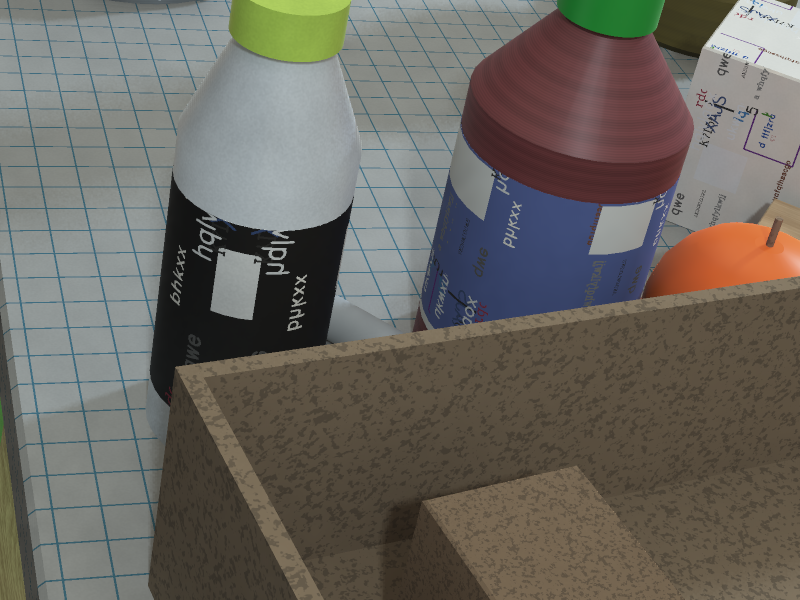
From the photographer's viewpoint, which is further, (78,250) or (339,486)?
(78,250)

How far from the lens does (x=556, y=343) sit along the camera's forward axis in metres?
0.44

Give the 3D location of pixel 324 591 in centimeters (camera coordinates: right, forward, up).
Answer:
(-2.0, 44.1, -7.8)

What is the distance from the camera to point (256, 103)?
1.365 feet

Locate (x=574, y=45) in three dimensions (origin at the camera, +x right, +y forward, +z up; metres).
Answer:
(0.050, 0.466, 0.072)

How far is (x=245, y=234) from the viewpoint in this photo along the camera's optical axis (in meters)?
0.43

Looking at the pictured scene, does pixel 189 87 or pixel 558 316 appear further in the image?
pixel 189 87

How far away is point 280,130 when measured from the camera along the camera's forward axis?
16.44 inches

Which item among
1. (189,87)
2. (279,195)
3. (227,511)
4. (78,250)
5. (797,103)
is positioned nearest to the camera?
(227,511)

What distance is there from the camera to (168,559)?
1.366ft

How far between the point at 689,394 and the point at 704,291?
35 millimetres

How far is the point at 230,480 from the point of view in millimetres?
367

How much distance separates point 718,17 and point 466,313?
0.977 ft

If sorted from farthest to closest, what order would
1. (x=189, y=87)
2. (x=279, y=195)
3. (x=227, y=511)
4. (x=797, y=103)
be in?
(x=189, y=87), (x=797, y=103), (x=279, y=195), (x=227, y=511)

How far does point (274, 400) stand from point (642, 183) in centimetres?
13.5

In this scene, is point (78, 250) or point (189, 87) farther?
point (189, 87)

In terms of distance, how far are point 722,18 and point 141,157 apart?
0.945ft

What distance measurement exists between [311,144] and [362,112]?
9.57 inches

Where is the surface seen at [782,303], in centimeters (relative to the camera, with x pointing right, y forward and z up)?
(11.0, 47.2, -0.1)

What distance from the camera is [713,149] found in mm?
612

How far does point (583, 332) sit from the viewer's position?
442mm

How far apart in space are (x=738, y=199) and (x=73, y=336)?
25.7 cm

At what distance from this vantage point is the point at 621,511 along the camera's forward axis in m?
0.49
